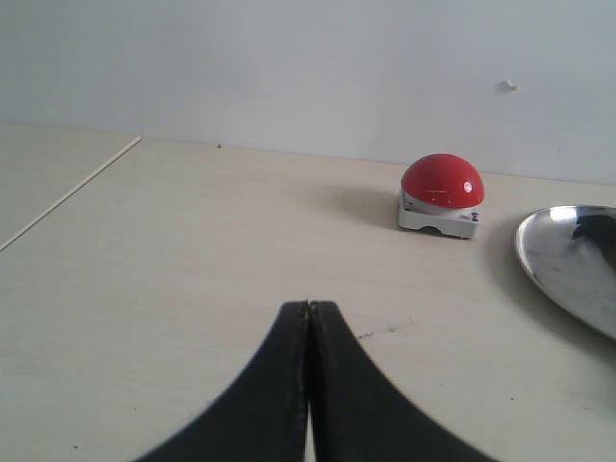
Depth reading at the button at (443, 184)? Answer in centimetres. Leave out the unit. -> 50.7
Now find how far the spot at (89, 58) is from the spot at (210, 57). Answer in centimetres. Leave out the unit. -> 19.2
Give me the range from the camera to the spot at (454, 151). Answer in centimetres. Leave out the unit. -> 72.4
